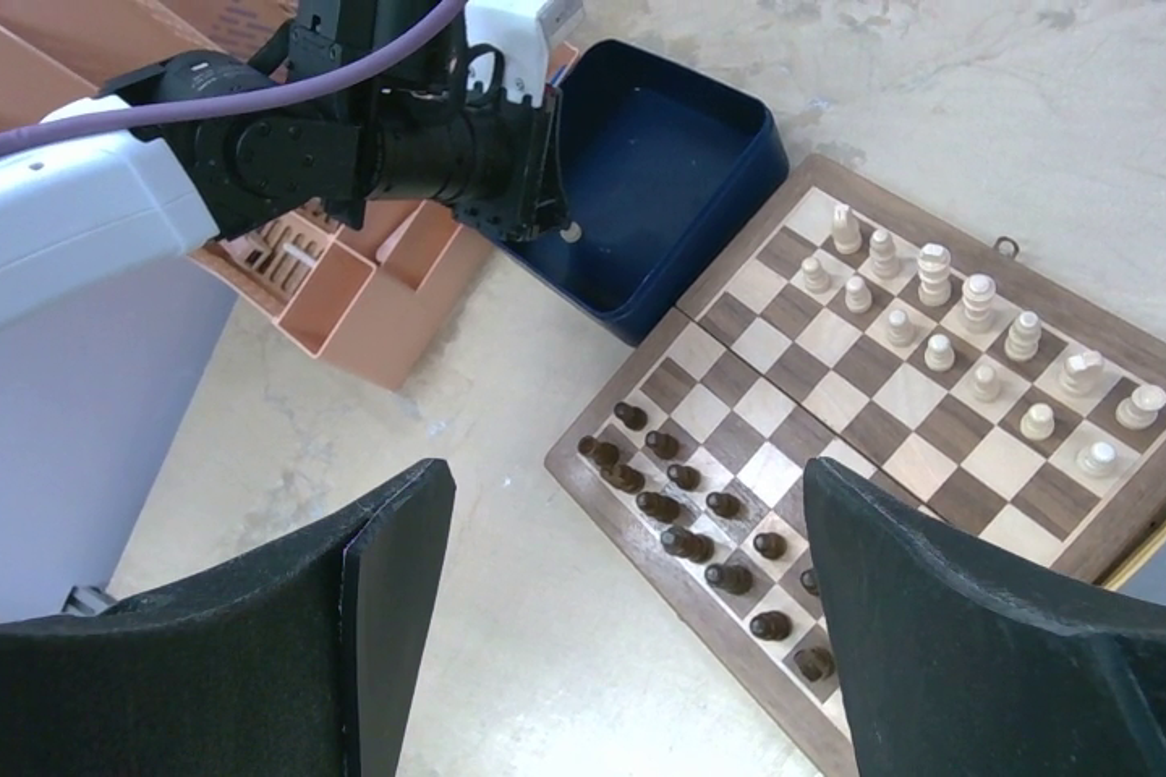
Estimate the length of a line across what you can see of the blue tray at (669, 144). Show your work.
Physical size ≈ 19.5 cm
Edge pixels: (555, 287), (712, 79)
Size in pixels = sqrt((712 - 555)^2 + (287 - 79)^2) = 261 px
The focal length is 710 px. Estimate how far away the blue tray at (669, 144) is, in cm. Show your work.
Depth = focal length * physical size / size in pixels = 710 * 19.5 / 261 = 53.0 cm
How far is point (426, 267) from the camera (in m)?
0.58
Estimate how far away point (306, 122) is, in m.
0.31
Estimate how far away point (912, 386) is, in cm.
40.9
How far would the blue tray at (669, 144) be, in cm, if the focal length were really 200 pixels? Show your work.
Depth = focal length * physical size / size in pixels = 200 * 19.5 / 261 = 14.9 cm
